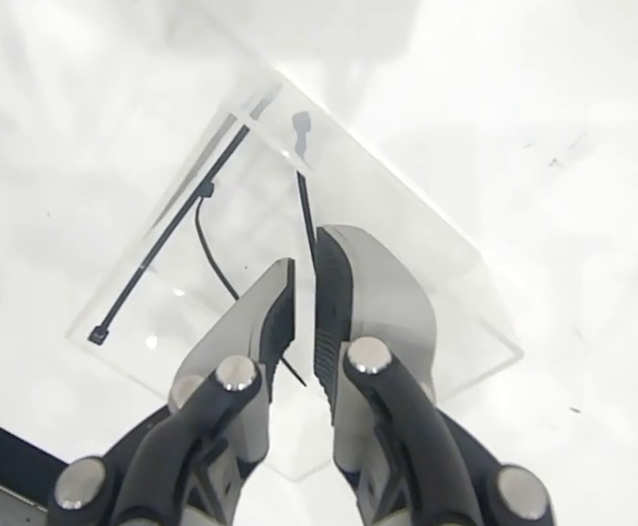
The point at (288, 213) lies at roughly 14.2 centimeters from the camera.
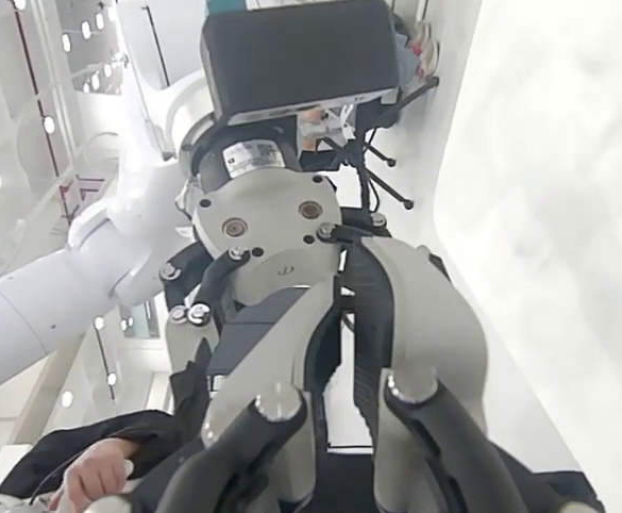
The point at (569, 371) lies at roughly 30.9 centimeters from the camera.
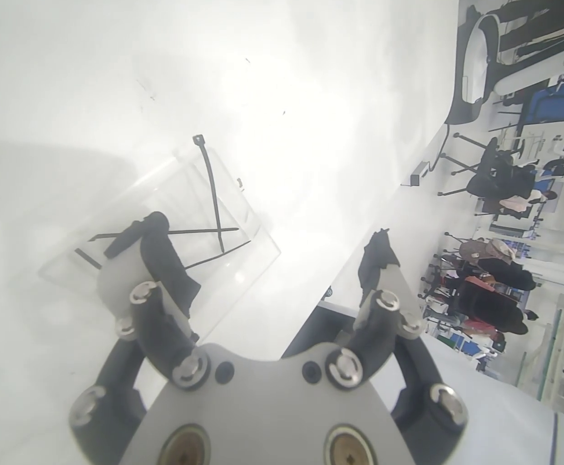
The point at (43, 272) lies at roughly 10.7 centimeters from the camera.
